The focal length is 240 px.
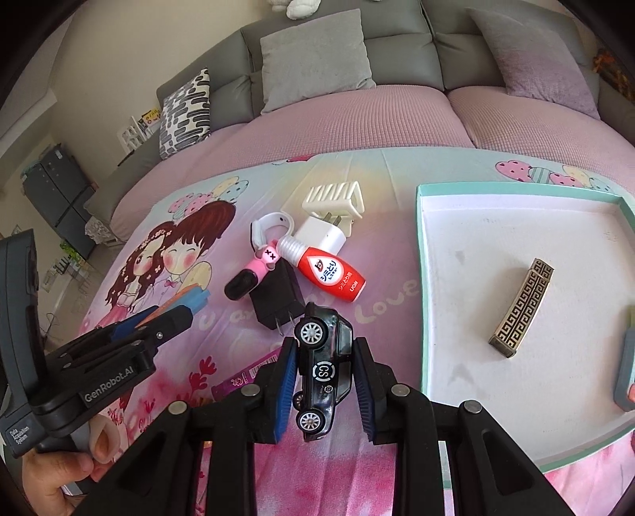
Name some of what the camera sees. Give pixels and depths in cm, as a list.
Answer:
- black toy car [324, 369]: 10.5 cm
- brass handle [522, 306]: 12.2 cm
- teal tray [423, 278]: 15.1 cm

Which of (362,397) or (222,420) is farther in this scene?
(362,397)

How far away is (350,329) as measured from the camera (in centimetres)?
11.5

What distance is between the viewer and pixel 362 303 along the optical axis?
190 mm

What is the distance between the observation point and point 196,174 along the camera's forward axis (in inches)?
22.14

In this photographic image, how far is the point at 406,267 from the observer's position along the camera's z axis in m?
0.193

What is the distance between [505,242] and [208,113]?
1.204 meters

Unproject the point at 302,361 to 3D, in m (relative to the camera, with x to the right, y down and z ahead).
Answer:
(-0.009, 0.037, 0.107)

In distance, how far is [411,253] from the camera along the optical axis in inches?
7.84

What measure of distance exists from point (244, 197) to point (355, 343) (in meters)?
0.309

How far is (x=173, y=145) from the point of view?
0.879 metres

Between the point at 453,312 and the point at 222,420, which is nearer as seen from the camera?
the point at 222,420

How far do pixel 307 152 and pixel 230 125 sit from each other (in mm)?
802

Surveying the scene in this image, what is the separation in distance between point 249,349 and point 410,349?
131 millimetres

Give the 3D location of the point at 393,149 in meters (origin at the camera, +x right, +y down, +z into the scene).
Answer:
(0.103, -0.189, 0.307)

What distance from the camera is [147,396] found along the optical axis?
0.643 ft

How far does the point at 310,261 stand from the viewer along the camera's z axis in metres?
0.184

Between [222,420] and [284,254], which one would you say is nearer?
[222,420]
